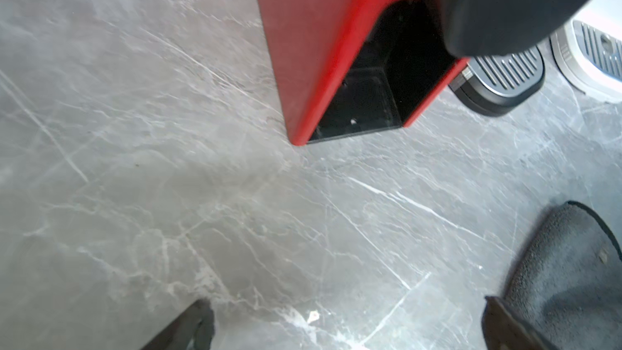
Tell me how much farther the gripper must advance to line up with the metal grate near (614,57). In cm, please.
~28.7 cm
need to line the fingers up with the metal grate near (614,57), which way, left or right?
Right
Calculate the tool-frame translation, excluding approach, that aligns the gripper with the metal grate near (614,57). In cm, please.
Right: 32.0 cm; up: 3.4 cm
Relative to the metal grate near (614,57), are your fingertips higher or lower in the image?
Lower
